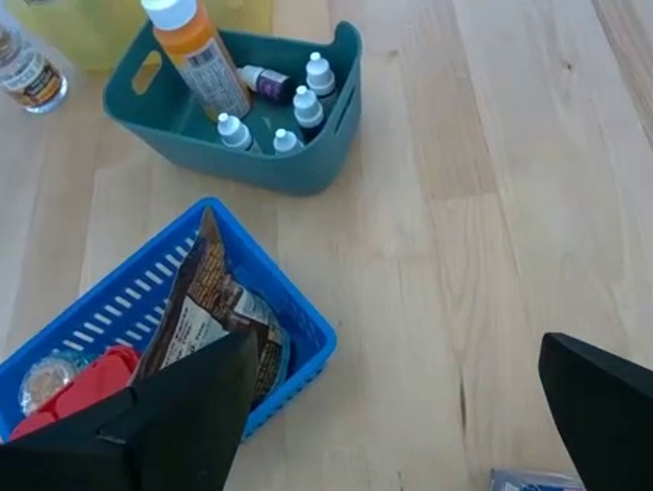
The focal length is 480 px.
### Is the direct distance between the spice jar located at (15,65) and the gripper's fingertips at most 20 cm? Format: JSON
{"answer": false}

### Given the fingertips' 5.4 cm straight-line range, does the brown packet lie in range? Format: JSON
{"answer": false}

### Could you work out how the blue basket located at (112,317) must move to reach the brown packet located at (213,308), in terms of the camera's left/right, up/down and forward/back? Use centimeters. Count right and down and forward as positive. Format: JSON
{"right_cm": 7.3, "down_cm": -1.0, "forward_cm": -5.4}

